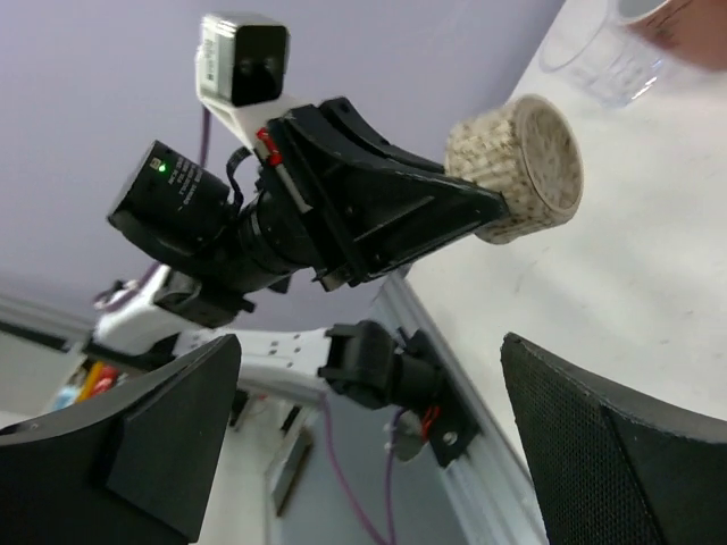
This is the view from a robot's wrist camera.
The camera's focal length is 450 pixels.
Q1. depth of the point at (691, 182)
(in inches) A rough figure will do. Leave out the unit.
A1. 14

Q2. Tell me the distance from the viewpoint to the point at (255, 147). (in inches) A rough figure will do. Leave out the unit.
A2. 9

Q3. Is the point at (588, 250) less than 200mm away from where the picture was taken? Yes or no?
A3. no

